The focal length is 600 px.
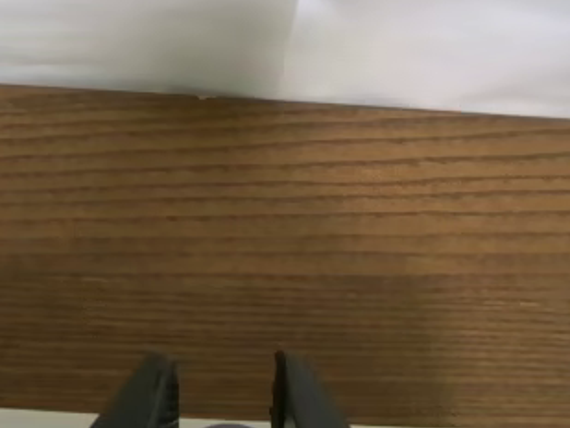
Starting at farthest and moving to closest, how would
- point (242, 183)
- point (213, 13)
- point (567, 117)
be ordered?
point (567, 117) > point (242, 183) > point (213, 13)

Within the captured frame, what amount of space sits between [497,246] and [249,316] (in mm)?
103

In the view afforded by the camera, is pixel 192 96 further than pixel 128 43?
Yes

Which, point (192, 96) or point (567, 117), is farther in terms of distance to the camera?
point (567, 117)

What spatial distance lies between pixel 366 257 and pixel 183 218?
0.238ft

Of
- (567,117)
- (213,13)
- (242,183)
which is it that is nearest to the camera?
(213,13)

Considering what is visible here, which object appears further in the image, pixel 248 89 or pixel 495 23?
pixel 248 89

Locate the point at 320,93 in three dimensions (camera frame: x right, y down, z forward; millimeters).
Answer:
(15, -53, 265)

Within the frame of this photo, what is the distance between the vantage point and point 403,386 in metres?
0.22

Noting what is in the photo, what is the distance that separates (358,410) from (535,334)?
7.4cm

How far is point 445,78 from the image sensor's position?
0.853 feet

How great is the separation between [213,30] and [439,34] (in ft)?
0.29

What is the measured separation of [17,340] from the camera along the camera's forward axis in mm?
205

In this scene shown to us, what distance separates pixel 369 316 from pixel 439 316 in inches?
1.04

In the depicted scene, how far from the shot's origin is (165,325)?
0.705ft

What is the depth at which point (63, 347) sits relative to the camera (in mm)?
206

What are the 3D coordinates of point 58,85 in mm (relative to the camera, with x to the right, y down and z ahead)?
(-100, -57, 257)

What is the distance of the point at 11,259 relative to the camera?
218 mm

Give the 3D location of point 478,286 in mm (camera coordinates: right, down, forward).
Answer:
(73, 28, 239)

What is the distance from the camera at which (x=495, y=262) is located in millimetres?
244

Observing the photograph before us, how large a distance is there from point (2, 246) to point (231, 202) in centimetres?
9.0

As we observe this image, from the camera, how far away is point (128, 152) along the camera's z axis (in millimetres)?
246

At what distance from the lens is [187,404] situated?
0.20 meters
